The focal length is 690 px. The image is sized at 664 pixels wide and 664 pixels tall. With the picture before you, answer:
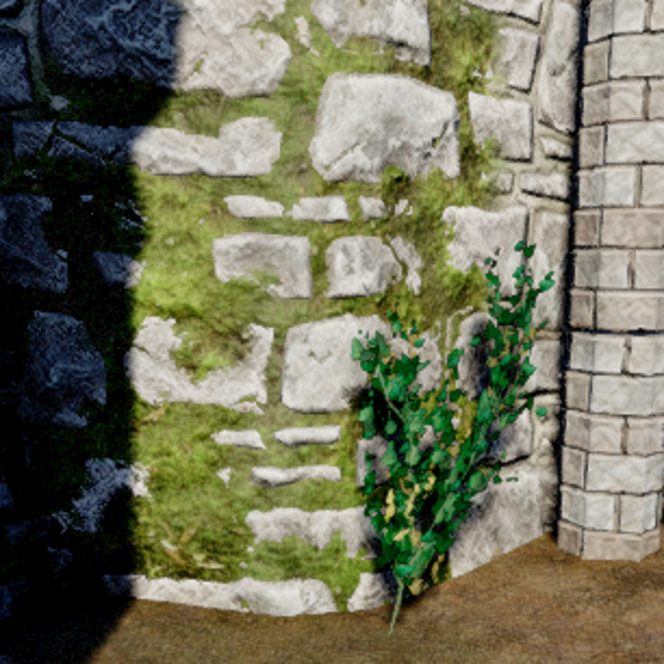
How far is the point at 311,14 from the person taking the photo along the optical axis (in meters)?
3.59

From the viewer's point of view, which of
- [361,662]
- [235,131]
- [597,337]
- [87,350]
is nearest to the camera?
[361,662]

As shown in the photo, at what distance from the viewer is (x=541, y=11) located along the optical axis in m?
4.32

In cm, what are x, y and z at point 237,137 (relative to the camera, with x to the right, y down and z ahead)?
(-50, -102, 366)

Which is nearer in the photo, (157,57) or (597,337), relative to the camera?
(157,57)

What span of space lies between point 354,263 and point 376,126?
2.38 feet

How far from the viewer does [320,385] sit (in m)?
3.77

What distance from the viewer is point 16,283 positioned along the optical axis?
397 centimetres

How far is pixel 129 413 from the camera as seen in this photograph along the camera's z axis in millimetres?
3906

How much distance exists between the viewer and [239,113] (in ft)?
12.0

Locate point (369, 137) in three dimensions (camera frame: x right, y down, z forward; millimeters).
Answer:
(193, -1022, 3707)

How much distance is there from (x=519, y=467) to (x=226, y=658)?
2217 mm

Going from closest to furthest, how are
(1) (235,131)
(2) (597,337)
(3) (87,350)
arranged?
(1) (235,131) < (3) (87,350) < (2) (597,337)

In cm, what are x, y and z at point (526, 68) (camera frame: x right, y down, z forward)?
(116, -159, 428)

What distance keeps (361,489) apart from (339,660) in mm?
847

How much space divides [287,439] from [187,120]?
1795mm

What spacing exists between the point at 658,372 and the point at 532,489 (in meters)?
1.09

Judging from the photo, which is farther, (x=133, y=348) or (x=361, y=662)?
(x=133, y=348)

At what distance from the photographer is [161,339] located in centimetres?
383

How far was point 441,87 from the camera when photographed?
3.92 meters

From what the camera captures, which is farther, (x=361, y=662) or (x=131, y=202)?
(x=131, y=202)

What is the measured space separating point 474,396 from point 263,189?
178 cm

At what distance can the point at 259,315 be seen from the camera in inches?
146
